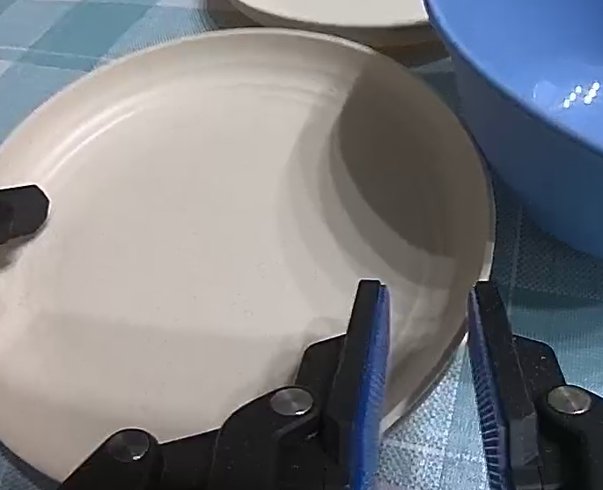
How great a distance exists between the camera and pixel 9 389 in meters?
0.150

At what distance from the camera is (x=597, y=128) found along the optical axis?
0.697 ft

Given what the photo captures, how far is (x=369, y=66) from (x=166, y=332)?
13.3cm

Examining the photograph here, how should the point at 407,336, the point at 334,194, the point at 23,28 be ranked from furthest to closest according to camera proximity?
the point at 23,28, the point at 334,194, the point at 407,336

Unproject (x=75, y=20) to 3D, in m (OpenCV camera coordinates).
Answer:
(-0.180, -0.157, 0.357)

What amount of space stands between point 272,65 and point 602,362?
186 mm

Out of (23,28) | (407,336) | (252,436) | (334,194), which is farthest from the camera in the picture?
(23,28)

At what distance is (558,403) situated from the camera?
0.070 meters

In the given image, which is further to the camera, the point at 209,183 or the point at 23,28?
the point at 23,28

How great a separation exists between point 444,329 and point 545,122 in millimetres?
66

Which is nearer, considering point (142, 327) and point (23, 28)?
point (142, 327)

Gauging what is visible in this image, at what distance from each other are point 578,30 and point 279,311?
7.39 inches

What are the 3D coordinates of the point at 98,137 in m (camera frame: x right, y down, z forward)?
(-0.092, -0.043, 0.223)

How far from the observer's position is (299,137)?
21.2 centimetres

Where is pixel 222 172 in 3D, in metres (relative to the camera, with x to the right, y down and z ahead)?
(-0.031, -0.027, 0.205)

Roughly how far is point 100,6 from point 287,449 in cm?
38.6

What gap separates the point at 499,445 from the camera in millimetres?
69

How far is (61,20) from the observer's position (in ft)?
1.184

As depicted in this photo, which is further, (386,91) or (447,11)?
(386,91)

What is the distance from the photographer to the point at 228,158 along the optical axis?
8.23 inches

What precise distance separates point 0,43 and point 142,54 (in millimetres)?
217

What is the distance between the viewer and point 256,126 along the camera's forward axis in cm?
21.8

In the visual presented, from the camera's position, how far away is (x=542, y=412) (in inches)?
2.77
